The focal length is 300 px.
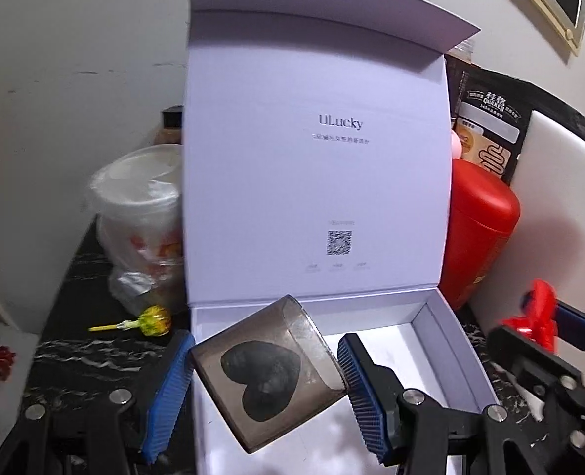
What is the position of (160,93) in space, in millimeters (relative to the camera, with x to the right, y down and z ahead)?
(-160, -184, 323)

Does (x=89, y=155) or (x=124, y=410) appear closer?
(x=124, y=410)

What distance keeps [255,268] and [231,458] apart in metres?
0.144

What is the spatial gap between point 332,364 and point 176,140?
12.27 inches

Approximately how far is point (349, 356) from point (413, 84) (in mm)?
225

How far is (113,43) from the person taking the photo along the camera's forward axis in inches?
10.58

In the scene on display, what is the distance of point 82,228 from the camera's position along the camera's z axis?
41.0 centimetres

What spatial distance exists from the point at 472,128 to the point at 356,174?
0.218m

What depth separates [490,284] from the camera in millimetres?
298

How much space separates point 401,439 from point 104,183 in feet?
0.747

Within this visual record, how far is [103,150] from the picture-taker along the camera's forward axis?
0.349 metres

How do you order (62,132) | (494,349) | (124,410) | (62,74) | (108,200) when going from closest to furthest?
(124,410) → (494,349) → (108,200) → (62,74) → (62,132)

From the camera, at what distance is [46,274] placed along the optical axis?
45.4cm

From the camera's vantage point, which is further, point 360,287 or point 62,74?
point 62,74

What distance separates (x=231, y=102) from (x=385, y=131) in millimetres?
117

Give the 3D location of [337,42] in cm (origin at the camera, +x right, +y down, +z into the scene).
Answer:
(3.8, -15.2, 19.9)

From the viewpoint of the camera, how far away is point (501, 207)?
8.98 inches

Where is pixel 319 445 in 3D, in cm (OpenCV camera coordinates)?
(2.4, 15.6, 19.1)

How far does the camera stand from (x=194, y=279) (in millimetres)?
206

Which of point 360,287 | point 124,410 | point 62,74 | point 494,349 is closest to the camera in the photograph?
point 124,410

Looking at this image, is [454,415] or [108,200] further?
[108,200]

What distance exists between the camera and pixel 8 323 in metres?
0.525

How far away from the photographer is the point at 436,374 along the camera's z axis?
0.248m
